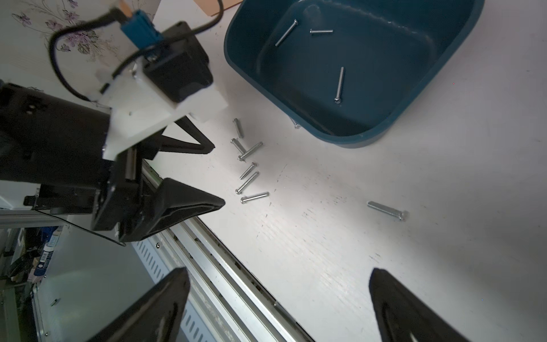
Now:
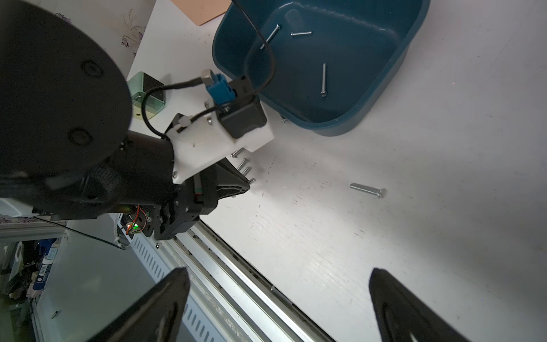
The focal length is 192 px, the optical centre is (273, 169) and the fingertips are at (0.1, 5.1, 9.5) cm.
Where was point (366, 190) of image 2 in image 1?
[386, 211]
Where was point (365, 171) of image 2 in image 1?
[385, 190]
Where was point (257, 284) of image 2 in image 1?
[259, 297]
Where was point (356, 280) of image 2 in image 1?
[369, 308]
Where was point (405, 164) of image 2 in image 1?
[433, 186]
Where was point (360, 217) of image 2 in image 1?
[377, 239]
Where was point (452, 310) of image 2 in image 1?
out of view
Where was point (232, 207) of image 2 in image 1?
[237, 213]
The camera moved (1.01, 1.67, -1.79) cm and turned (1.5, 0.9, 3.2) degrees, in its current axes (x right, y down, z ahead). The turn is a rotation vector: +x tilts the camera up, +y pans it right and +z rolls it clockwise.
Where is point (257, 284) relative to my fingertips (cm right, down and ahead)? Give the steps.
Same point in image 1: (259, 297)
Lens distortion: small
Corrected for the turn = (259, 297) rotated by (-1.5, -0.9, -3.2) degrees = (263, 305)
Shift in y = 305 - 284 = 21 px
Pixels from centre = 305 - 169 = 136 px
Depth = (focal length * move down - pixels from centre * move ahead) / shift = (192 * 1.67 - 136 * (-1.79)) / 21 = (320.64 - (-243.44)) / 21 = 564.08 / 21 = 26.9 cm
Right of the camera ≈ -2.3 cm
Down from the camera ≈ 15.0 cm
From the fingertips = (right, down, depth) - fingertips = (-2.3, 15.0, 26.9) - (0.1, 5.1, 9.5) = (-2.4, 9.9, 17.4) cm
Would closing now pinch that exact spot? no
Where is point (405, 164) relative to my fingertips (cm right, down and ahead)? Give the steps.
Same point in image 1: (433, 186)
Lens distortion: small
Corrected for the turn = (433, 186) rotated by (-1.5, -0.9, -3.2) degrees = (429, 182)
Shift in x = 429 - 405 = 24 px
Pixels from centre = 429 - 273 = 156 px
Depth = (focal length * move right - pixels from centre * move ahead) / shift = (192 * 1.01 - 156 * (-1.79)) / 24 = (193.92 - (-279.24)) / 24 = 473.16 / 24 = 19.7 cm
Right of the camera = (x - centre x) * depth / focal length = (405 - 273) * 19.7 / 192 = 13.5 cm
Down from the camera = (y - centre y) * depth / focal length = (164 - 169) * 19.7 / 192 = -0.5 cm
From the fingertips = (right, down, depth) - fingertips = (13.5, -0.5, 19.7) - (0.1, 5.1, 9.5) = (13.4, -5.6, 10.2) cm
Would closing now pinch that exact spot? no
